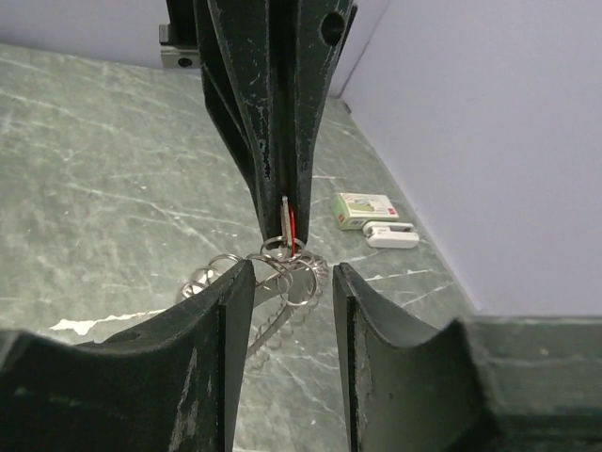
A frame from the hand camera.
The surface at (323, 347) is it farther from camera than the surface at (470, 76)?
no
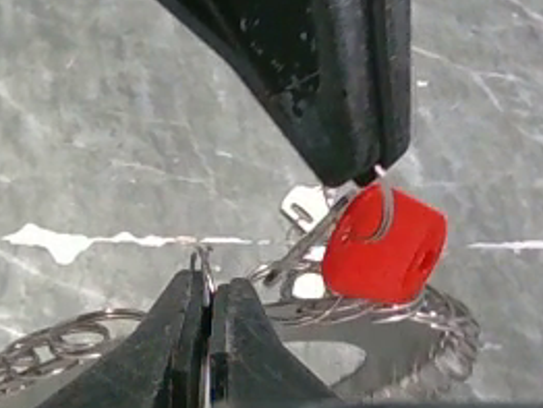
The surface at (539, 73) is it farther from camera than the surface at (477, 371)?
yes
